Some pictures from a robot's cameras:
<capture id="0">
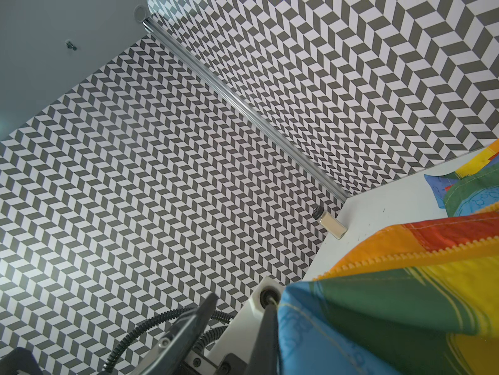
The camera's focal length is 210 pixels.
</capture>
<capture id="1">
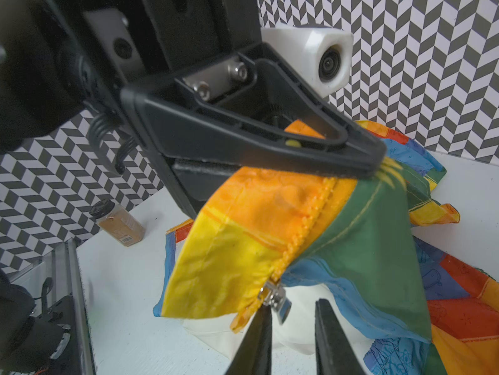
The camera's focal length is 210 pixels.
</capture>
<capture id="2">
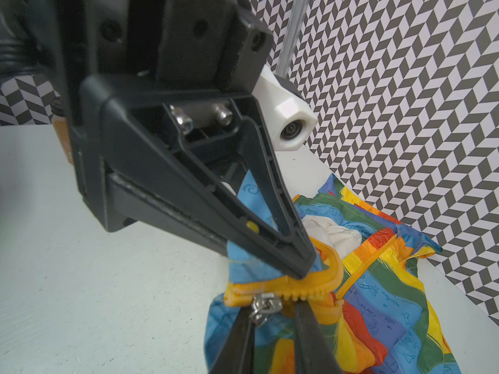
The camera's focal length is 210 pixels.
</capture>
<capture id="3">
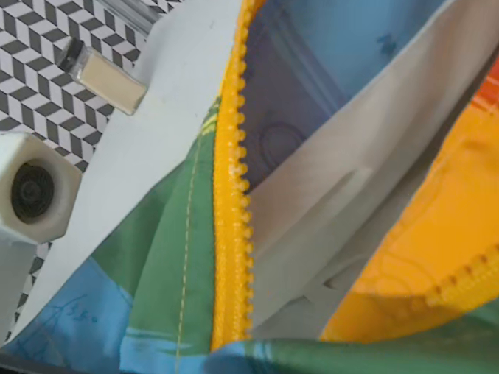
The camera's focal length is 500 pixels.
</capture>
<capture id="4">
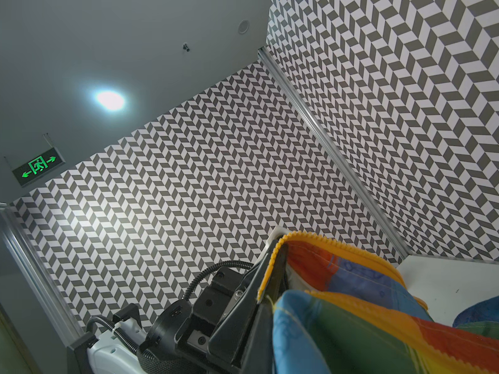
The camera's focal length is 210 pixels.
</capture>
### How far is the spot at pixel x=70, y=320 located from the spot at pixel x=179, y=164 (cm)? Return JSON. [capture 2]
{"value_cm": 33.9}

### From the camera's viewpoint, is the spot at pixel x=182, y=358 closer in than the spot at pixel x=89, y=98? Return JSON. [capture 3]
{"value": true}

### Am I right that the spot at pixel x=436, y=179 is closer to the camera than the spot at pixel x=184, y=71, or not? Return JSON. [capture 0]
{"value": true}

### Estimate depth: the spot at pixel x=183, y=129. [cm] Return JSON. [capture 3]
{"value_cm": 53.7}

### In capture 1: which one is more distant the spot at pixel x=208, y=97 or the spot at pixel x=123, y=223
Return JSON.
{"value": "spot at pixel x=123, y=223"}

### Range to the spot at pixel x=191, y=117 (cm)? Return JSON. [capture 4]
{"value_cm": 78.8}

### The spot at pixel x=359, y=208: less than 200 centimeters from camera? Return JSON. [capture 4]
{"value": true}

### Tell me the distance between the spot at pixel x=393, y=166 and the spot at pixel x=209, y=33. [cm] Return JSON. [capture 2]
{"value_cm": 59.2}

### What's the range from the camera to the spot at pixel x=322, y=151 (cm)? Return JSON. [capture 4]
{"value_cm": 80.6}

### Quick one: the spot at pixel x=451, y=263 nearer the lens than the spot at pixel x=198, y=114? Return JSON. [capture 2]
{"value": false}

